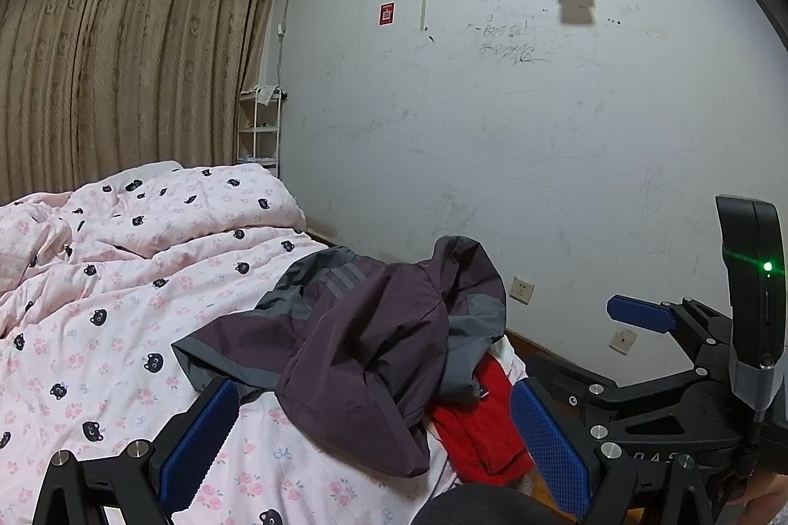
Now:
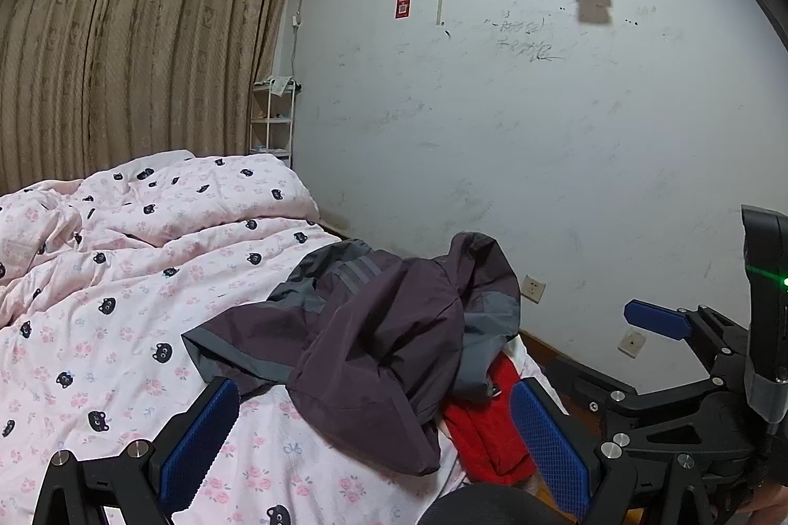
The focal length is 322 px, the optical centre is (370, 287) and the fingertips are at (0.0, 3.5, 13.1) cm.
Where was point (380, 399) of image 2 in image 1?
[365, 403]
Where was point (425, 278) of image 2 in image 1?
[409, 283]
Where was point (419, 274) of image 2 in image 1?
[403, 279]
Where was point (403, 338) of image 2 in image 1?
[388, 343]
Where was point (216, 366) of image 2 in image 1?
[206, 375]
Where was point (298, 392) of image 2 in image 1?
[286, 399]
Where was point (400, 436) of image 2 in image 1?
[388, 439]
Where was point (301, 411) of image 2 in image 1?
[290, 416]
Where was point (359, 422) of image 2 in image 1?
[346, 426]
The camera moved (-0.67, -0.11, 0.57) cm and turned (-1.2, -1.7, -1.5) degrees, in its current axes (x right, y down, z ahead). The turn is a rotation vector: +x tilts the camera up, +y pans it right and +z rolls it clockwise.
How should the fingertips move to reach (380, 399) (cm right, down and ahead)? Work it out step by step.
Match in image 1: (365, 403)
Lens distortion: small
Without the rotation = (365, 403) rotated by (1.2, 1.7, 1.5) degrees = (372, 395)
Shift in x = 372 − 380 = -8 px, too small to triangulate
Estimated depth ≈ 24.8 cm
Right of the camera ≈ 0.8 cm
Down from the camera ≈ 9.0 cm
From the fingertips = (right, down, depth) − fingertips = (0.8, 9.0, 24.8) − (0.0, 3.5, 13.1) = (0.8, 5.5, 11.7) cm
Is that point where the fingertips would close? no
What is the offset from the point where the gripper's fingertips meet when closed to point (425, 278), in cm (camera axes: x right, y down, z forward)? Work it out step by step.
Match in image 1: (409, 283)
Lens distortion: small
Without the rotation = (409, 283) rotated by (1.2, 1.7, 1.5) degrees = (419, 277)
Shift in x = 419 − 425 = -6 px, too small to triangulate
Estimated depth ≈ 34.9 cm
Right of the camera = (x − centre x) × depth / focal length = (425 − 370) × 34.9 / 322 = 6.0 cm
Down from the camera = (y − centre y) × depth / focal length = (278 − 287) × 34.9 / 322 = -1.0 cm
From the fingertips = (right, down, depth) − fingertips = (6.0, -1.0, 34.9) − (0.0, 3.5, 13.1) = (6.0, -4.5, 21.8) cm
Is that point where the fingertips would close? no
